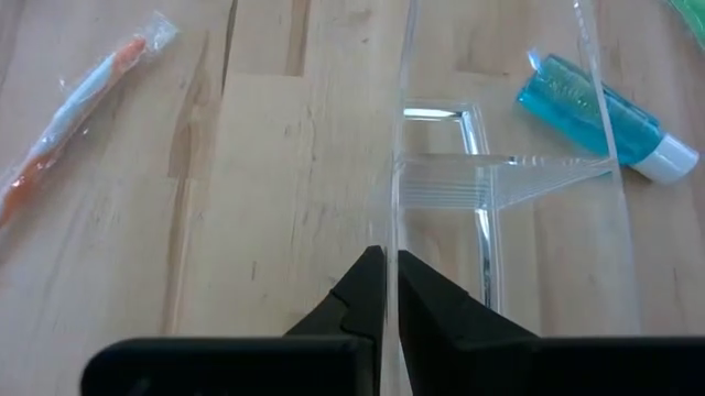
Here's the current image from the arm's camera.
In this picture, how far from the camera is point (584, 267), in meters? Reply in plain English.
Close to 0.185 metres.
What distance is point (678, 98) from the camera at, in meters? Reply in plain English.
Somewhere near 0.210 metres.
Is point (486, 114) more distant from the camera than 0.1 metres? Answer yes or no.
Yes
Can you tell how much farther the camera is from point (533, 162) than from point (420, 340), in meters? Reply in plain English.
by 0.115 metres
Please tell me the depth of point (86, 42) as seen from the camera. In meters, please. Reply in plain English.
Point (86, 42) sits about 0.202 metres away.
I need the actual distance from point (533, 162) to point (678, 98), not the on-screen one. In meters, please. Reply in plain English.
I get 0.105 metres.
